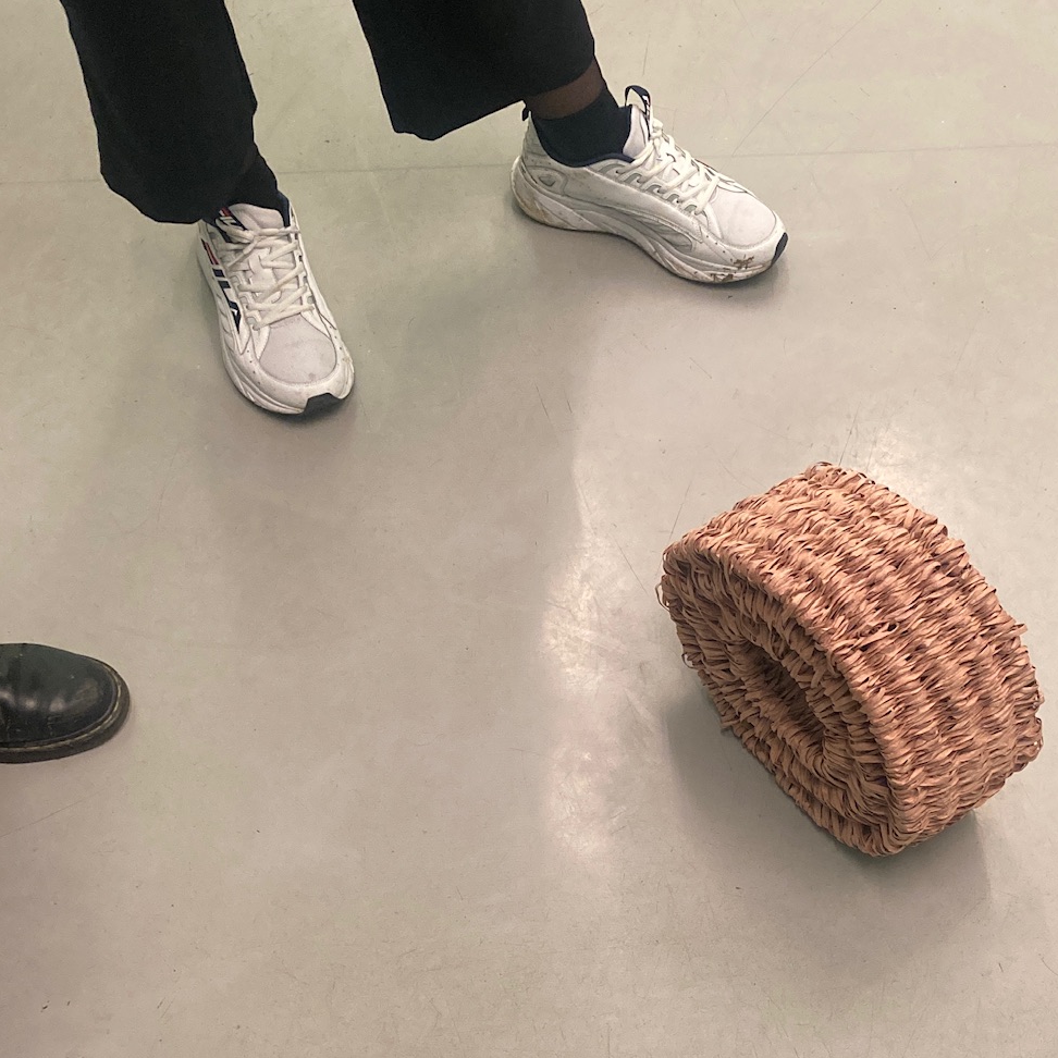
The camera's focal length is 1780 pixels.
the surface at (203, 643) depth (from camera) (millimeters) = 1782
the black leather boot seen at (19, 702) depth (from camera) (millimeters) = 1692
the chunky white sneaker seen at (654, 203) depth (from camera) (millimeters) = 1901
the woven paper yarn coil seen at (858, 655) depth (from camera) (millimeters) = 1475
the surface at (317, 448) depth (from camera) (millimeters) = 1881
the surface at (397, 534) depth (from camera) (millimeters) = 1827
